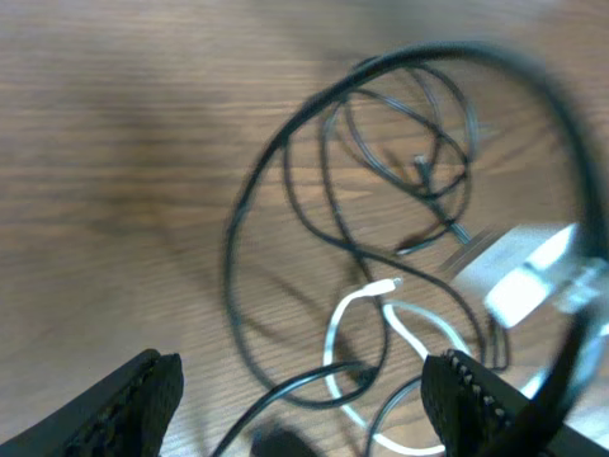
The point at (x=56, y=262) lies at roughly 0.237 m from the camera.
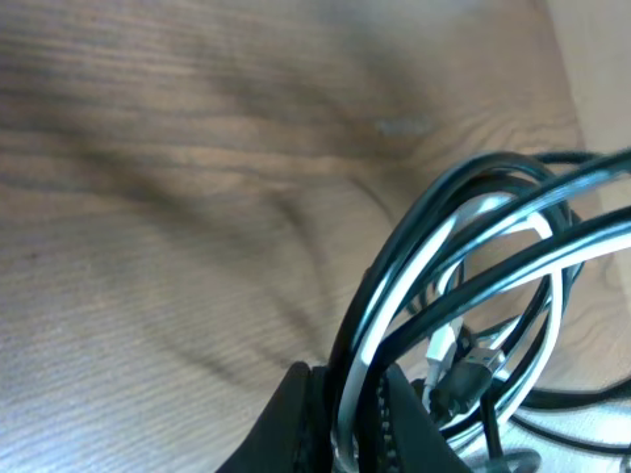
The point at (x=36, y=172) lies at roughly 0.210 m from the camera.
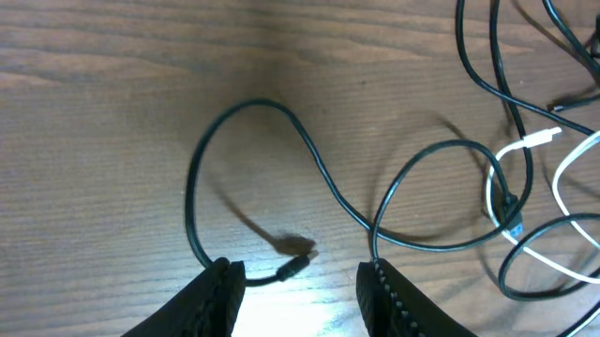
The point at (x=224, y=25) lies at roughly 0.220 m from the camera.
